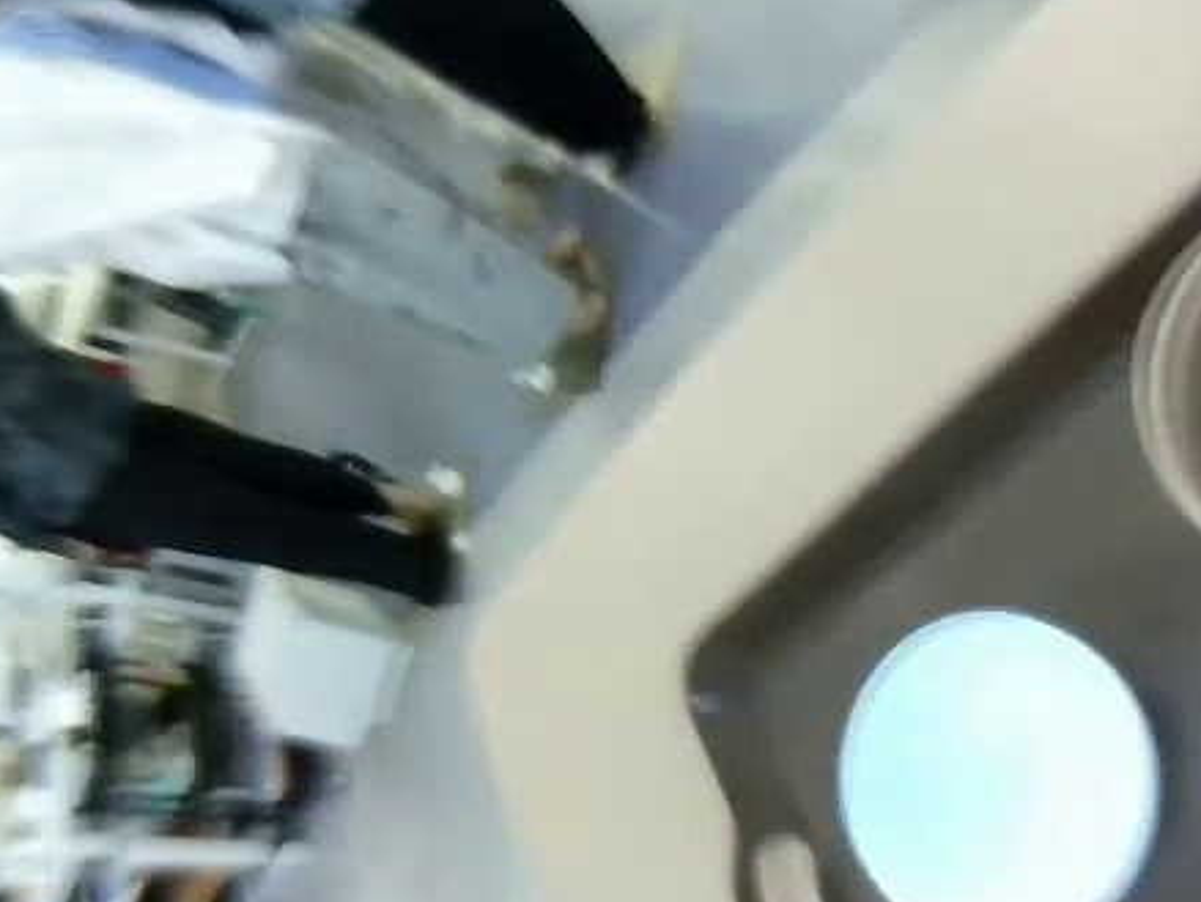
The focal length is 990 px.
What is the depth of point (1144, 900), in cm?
32.8
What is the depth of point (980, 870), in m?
0.34
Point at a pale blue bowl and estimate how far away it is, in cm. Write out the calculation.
Location: (999, 779)
Edges: (884, 896), (1112, 667)
Span in pixels = √((1112 − 884)² + (896 − 667)²) = 323 px
Actual span ≈ 11.8 cm
Distance from the camera = focal length × actual span ÷ span in pixels = 990 × 11.8 ÷ 323 = 36.2 cm
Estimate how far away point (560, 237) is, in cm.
165.6
